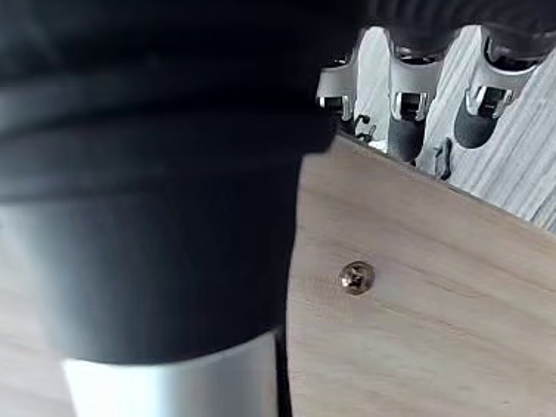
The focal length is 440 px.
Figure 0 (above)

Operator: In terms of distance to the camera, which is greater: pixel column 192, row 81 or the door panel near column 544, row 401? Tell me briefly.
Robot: The farther one is the door panel near column 544, row 401.
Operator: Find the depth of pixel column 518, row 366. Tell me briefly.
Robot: It's about 0.143 metres away.
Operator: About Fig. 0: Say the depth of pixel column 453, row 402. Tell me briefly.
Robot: Looks like 0.145 metres.
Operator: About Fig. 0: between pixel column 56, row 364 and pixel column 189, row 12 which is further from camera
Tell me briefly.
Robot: pixel column 56, row 364
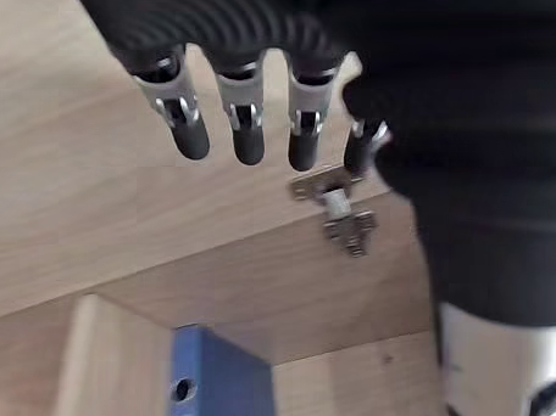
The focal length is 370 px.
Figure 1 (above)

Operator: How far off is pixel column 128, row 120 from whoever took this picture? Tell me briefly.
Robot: I'd say 0.207 metres.
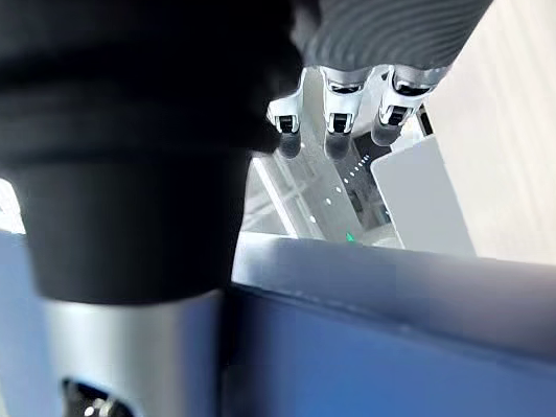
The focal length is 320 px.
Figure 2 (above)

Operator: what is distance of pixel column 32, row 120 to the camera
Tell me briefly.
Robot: Pixel column 32, row 120 sits about 0.048 metres away.
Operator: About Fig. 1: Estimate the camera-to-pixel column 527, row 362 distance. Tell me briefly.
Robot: It's roughly 0.061 metres from the lens.
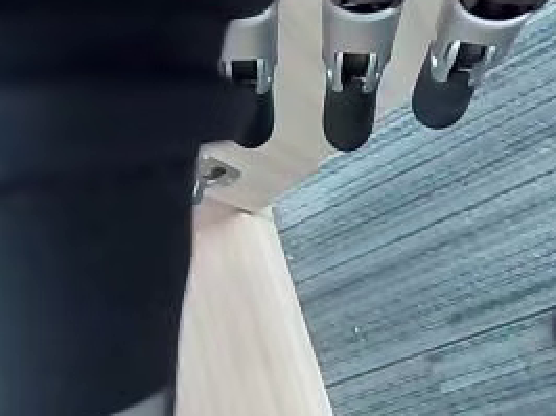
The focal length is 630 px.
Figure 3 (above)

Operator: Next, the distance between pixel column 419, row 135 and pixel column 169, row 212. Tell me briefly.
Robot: approx 0.629 metres
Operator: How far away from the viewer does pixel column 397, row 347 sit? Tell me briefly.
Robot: Looks like 0.634 metres.
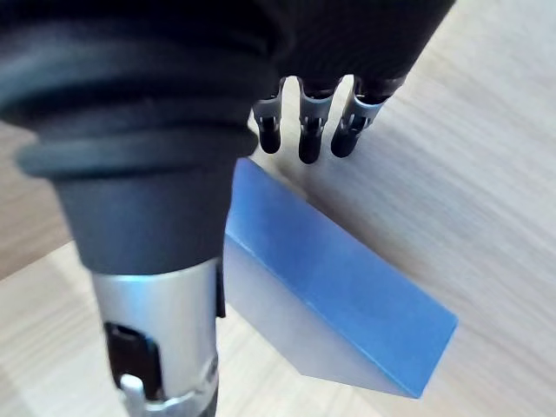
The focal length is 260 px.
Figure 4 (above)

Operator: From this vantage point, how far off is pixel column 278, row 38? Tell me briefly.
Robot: 0.055 metres, roughly.
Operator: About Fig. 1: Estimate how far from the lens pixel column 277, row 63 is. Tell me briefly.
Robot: Estimated at 0.186 metres.
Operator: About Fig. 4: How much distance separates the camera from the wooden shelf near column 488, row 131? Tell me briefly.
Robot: The wooden shelf near column 488, row 131 sits about 0.115 metres away.
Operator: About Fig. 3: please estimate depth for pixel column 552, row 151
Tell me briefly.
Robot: It's 0.601 metres away.
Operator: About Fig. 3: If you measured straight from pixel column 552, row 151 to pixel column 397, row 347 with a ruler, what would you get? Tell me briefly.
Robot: I get 0.236 metres.
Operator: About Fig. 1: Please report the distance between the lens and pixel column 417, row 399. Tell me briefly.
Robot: Depth: 0.475 metres.
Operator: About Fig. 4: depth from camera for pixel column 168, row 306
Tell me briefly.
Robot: About 0.058 metres from the camera.
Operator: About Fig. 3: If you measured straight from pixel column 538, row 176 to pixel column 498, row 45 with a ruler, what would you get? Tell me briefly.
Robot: ~0.494 metres
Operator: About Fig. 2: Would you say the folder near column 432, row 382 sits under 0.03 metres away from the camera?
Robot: nope
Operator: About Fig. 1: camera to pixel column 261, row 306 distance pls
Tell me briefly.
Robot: That's 0.378 metres.
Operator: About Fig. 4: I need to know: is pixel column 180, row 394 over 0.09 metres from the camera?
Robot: nope
